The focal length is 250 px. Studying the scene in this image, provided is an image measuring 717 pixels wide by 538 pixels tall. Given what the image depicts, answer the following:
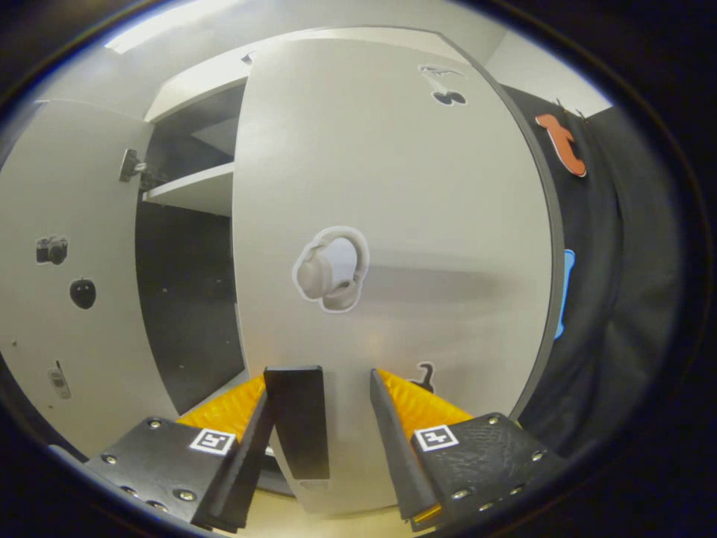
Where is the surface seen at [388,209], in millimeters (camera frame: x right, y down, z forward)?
(19, -41, 141)

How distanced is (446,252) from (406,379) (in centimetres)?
9.9

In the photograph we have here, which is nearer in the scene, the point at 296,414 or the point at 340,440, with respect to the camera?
the point at 296,414

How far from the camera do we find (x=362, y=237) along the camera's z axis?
14.1 cm

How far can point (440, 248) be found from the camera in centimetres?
14.4

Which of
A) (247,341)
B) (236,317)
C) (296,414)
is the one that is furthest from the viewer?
(236,317)

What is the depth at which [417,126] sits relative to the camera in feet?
0.45

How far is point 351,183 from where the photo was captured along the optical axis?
5.46 inches

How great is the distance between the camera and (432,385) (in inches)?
5.85

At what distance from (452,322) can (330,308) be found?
0.08 m

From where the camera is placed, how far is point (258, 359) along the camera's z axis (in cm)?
13.9

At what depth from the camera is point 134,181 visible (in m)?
0.20

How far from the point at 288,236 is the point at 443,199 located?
10.1 cm

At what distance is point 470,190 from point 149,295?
0.41 metres

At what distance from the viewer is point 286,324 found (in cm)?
14.0

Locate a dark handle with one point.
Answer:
(296, 430)

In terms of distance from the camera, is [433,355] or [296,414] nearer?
[296,414]

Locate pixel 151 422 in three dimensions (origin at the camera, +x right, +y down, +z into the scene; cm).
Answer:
(-7.8, 7.0, 4.8)
